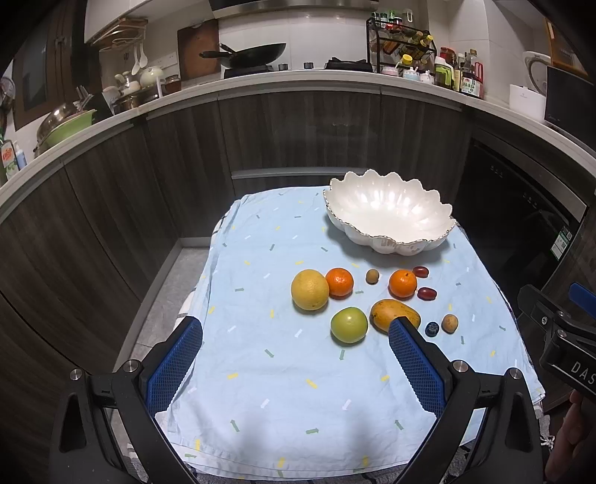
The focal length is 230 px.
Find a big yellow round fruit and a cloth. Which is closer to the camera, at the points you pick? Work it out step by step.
Big yellow round fruit: pixel (309, 285), depth ≈ 30.5 cm
Cloth: pixel (272, 400), depth ≈ 23.1 cm
Comparison: 23.1 < 30.5
Answer: cloth
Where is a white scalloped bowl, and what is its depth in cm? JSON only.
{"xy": [390, 214], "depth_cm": 50.0}
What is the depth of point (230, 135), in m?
0.759
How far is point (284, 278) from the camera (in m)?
0.377
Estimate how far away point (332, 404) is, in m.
0.223
